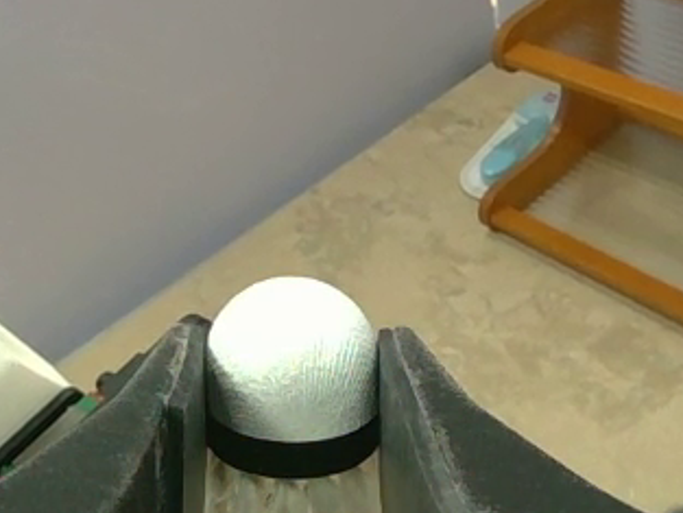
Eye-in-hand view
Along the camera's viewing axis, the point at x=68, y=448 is 93 millimetres out.
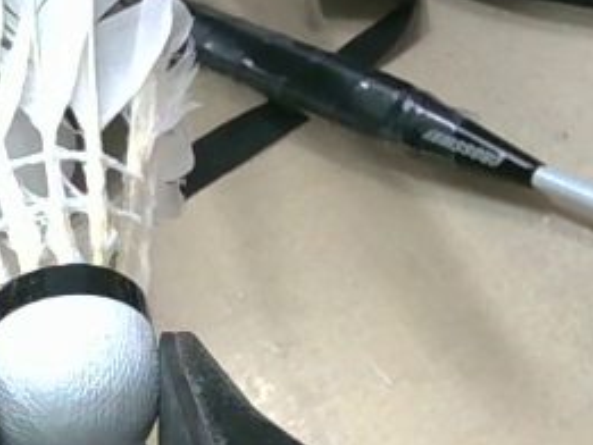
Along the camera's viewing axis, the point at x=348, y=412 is 344 millimetres out.
